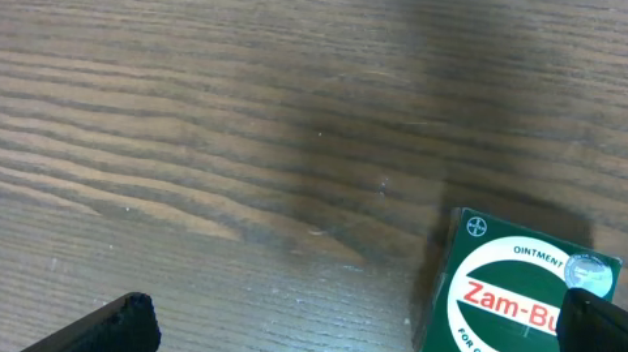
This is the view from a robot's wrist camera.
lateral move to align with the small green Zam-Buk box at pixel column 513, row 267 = 7 centimeters right.
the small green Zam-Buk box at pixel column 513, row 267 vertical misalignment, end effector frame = 4 centimeters down.
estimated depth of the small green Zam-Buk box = 16 centimeters.
